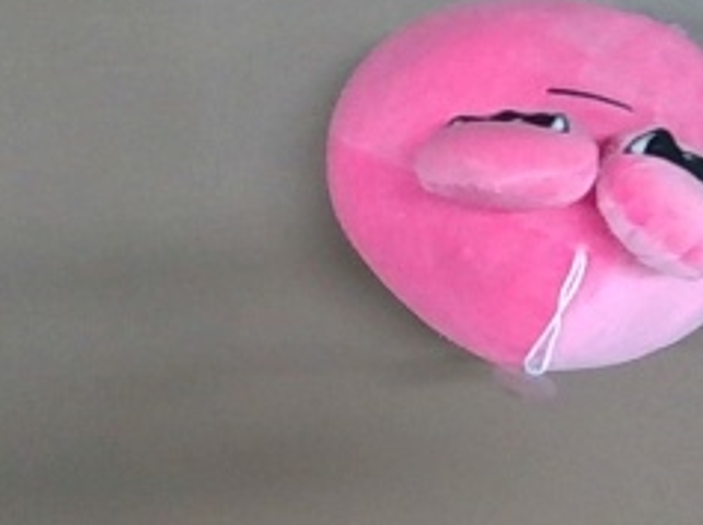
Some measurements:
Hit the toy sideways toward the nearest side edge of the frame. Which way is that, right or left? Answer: Right
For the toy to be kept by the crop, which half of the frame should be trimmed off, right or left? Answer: Left
